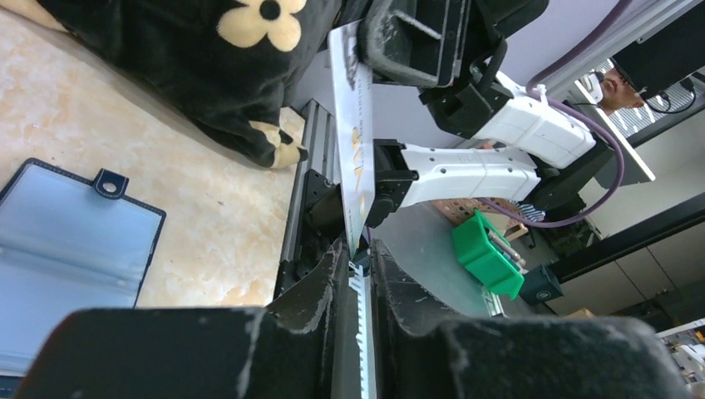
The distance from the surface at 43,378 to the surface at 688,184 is 5305 millimeters.
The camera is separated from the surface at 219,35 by 368 millimeters.
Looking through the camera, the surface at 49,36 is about 343 millimeters away.
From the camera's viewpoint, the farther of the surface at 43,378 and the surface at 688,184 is the surface at 688,184.
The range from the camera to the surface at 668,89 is 728 millimeters.
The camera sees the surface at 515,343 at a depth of 34 millimeters.
